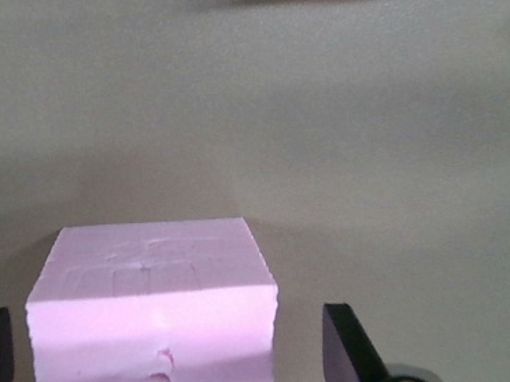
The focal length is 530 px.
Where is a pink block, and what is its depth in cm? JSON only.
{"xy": [150, 315], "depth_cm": 12.5}
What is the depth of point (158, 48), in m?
0.179
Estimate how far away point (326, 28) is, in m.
0.183
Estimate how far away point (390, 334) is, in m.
0.198
